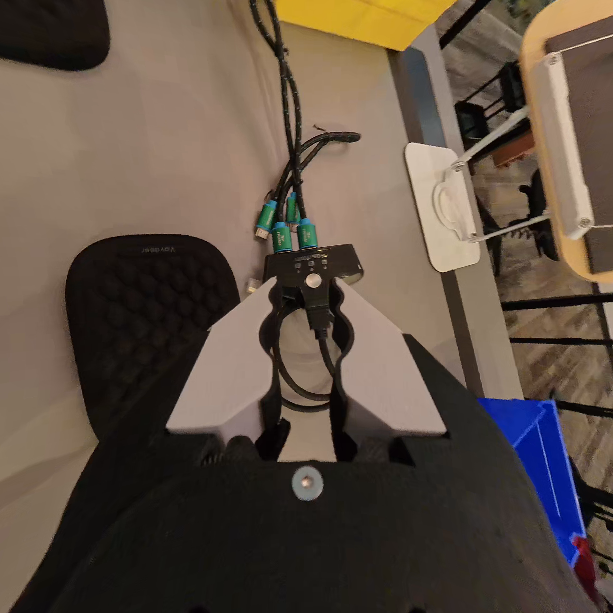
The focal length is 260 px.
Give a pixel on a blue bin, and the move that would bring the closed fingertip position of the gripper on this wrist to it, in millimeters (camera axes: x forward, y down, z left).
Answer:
(537,448), offset (250, 236, -361)

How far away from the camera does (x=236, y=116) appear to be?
0.933 feet

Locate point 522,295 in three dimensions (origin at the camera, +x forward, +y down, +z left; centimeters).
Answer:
(226.6, -10.0, -190.1)

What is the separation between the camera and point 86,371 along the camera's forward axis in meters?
0.18

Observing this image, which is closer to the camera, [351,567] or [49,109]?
[351,567]

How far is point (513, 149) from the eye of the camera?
6.883ft

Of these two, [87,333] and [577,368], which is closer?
[87,333]

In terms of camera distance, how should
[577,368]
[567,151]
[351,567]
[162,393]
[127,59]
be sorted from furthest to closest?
[577,368]
[567,151]
[127,59]
[162,393]
[351,567]

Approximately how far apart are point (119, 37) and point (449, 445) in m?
0.39

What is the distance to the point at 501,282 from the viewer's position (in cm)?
209.9

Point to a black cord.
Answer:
[323, 351]

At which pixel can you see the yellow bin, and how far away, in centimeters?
[348, 19], 35.4 centimeters

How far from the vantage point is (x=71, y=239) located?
0.20 metres

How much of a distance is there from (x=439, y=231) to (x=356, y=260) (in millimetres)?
286

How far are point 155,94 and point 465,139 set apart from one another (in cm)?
226.3

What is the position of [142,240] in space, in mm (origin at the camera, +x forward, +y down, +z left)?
(213, -55, 136)

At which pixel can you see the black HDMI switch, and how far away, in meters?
(312,265), 0.250 meters

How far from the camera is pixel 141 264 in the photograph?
8.23 inches

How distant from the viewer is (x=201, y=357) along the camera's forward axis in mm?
83

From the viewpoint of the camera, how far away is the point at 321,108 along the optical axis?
348 millimetres

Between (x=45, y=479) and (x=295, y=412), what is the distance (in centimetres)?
20.0
